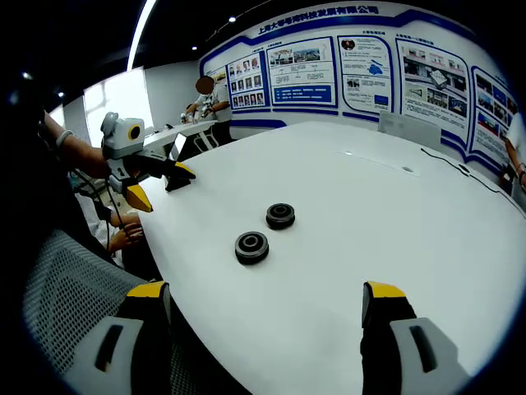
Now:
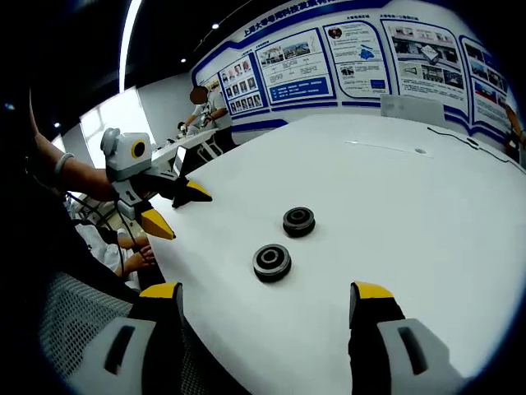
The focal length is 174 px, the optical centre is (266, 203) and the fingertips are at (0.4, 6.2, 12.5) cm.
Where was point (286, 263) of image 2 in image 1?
[265, 248]
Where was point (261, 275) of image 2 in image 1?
[241, 256]
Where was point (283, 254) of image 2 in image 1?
[262, 241]
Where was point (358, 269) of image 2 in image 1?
[337, 264]
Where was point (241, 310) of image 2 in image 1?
[220, 286]
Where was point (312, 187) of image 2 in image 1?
[298, 187]
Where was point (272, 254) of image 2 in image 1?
[253, 240]
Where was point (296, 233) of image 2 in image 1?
[277, 225]
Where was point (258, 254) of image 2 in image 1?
[240, 238]
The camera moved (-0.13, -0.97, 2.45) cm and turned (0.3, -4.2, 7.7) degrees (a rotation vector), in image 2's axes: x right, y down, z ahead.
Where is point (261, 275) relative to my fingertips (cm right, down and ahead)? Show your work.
In image 1: (241, 256)
Lens distortion: too large to triangulate
Depth by eye ≈ 17.4 cm
Right of the camera ≈ -0.5 cm
Down from the camera ≈ 7.6 cm
Offset = (right, down, depth) − fingertips = (-0.5, 7.6, 17.4) − (0.4, 6.2, 12.5) = (-0.9, 1.4, 4.9) cm
Between the fingers? no
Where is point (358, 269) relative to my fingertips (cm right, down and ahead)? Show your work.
In image 1: (337, 264)
Lens distortion: too large to triangulate
Depth by eye ≈ 15.9 cm
Right of the camera ≈ 10.0 cm
Down from the camera ≈ 7.1 cm
Offset = (right, down, depth) − fingertips = (10.0, 7.1, 15.9) − (0.4, 6.2, 12.5) = (9.6, 0.9, 3.4) cm
Between the fingers? no
